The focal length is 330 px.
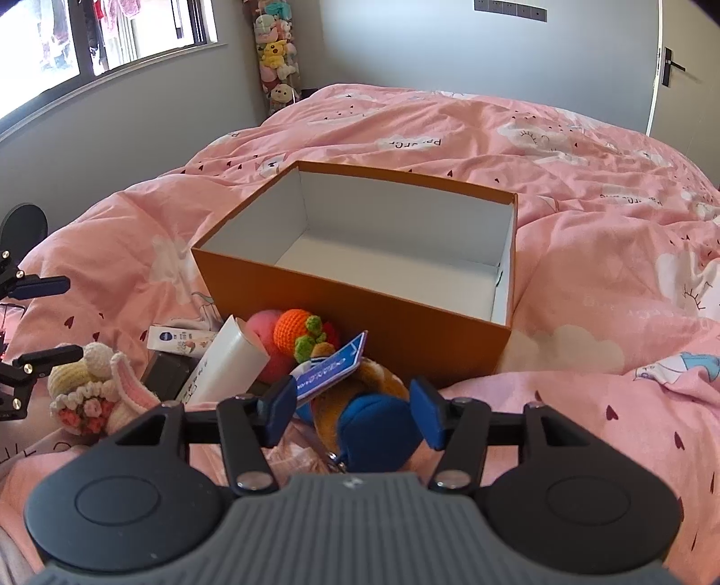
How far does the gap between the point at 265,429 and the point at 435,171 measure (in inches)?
24.27

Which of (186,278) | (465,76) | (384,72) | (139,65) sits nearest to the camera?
(186,278)

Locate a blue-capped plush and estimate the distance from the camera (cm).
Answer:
(374, 423), 13.8 cm

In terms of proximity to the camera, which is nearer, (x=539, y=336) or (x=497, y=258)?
(x=539, y=336)

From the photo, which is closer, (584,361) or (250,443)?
(250,443)

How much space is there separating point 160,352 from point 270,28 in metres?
2.276

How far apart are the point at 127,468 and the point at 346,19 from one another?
2466mm

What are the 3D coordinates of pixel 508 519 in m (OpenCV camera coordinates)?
(0.027, 0.037, 0.045)

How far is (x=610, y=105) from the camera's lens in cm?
132.0

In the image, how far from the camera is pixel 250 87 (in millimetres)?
1883

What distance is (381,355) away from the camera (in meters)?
0.287

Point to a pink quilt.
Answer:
[585, 189]

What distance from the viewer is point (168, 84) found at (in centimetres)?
130.3

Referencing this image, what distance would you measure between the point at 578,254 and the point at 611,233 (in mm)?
84

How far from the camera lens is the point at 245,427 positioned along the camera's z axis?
7.9cm

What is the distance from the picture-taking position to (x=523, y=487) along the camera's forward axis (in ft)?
0.169

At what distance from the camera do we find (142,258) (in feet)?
1.346

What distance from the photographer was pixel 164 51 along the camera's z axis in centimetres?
122.8

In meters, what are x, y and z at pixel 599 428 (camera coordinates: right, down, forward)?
(0.164, 0.083, 0.170)
